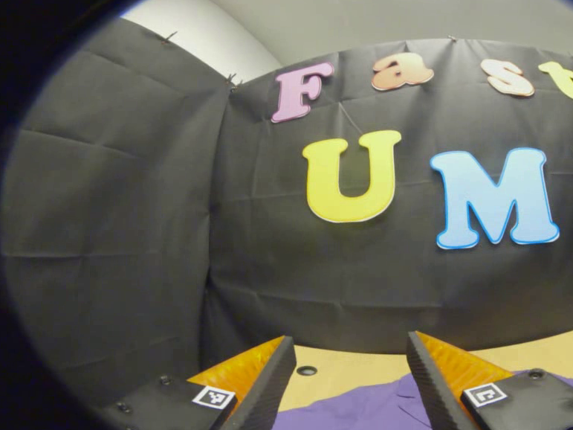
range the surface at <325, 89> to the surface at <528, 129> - 40.8 cm
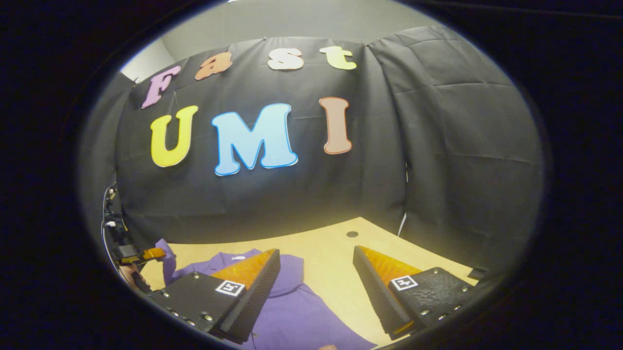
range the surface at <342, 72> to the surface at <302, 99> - 34.8 cm
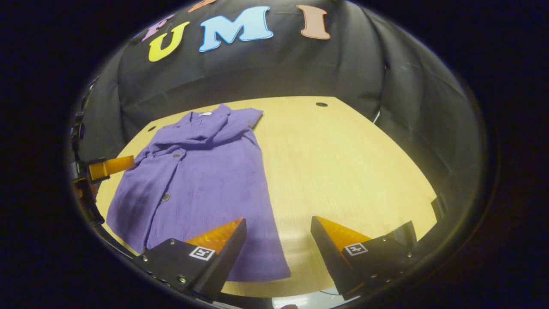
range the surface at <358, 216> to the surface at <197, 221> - 24.1 cm
